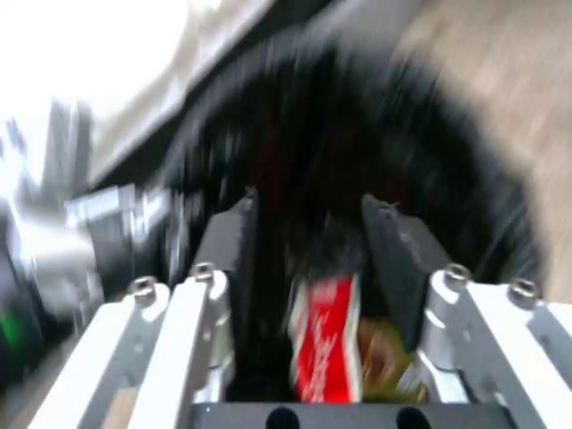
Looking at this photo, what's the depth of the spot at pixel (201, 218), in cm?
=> 23.2 centimeters, roughly.
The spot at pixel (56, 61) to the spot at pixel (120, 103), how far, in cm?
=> Roughly 8.6 centimeters.
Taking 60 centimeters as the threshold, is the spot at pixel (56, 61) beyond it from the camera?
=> no
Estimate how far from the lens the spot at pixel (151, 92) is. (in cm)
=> It's 48.4 centimeters away.
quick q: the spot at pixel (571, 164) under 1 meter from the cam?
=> yes
